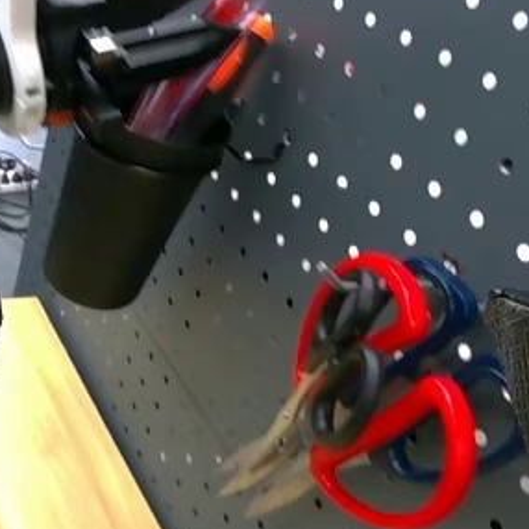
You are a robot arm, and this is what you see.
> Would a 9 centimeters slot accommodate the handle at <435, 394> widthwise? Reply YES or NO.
YES
